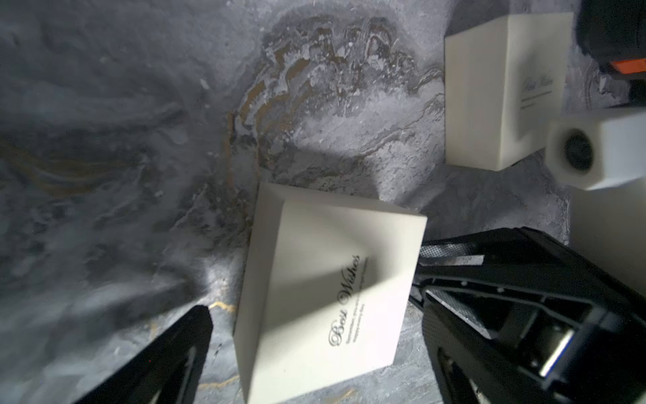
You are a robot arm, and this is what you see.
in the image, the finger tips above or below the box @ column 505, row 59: below
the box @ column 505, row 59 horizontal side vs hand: right
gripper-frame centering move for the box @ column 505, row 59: right: 10.2 centimeters; up: 9.2 centimeters
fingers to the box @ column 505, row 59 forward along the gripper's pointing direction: 7.7 centimeters
